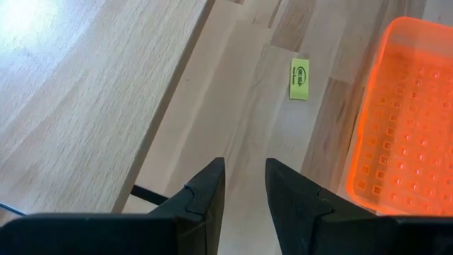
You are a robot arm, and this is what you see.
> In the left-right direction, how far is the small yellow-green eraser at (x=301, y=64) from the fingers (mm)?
right: 79 mm
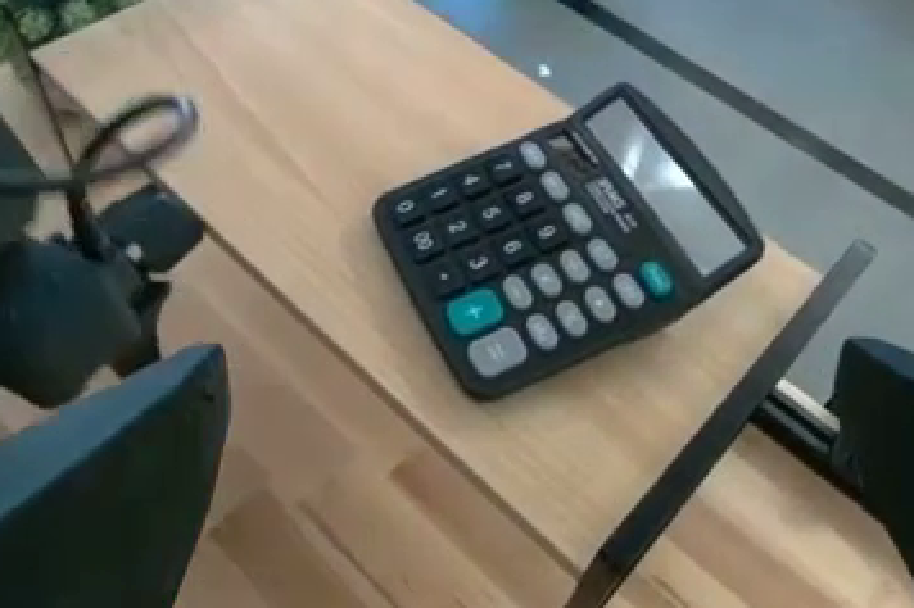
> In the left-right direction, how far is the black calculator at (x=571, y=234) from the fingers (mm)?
right: 38 mm
